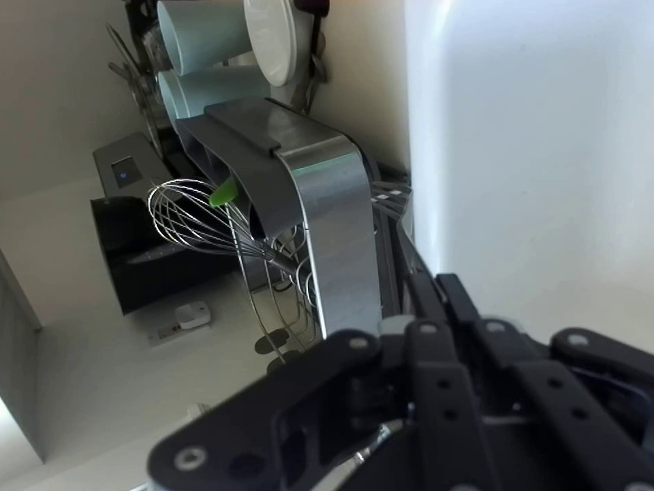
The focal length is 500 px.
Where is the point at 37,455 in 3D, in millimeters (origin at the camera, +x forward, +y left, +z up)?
(724, 412, -299)

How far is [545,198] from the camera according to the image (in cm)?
47.5

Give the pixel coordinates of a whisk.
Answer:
(238, 241)

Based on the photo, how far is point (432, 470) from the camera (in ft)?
0.239

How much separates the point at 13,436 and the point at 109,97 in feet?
4.510

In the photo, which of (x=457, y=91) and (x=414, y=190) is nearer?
(x=457, y=91)

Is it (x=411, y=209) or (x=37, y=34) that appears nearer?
(x=411, y=209)

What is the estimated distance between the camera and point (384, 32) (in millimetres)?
438

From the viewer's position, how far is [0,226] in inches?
59.82

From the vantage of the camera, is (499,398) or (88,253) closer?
(499,398)

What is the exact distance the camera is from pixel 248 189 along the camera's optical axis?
0.396 m

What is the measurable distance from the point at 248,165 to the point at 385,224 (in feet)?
0.482

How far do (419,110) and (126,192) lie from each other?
37.26 inches

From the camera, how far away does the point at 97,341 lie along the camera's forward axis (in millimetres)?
941

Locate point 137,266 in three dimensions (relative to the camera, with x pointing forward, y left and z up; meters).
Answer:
(0.896, 0.334, -0.037)

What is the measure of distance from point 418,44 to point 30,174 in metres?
1.753

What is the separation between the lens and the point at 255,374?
793 mm

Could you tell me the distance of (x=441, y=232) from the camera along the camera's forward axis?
460mm
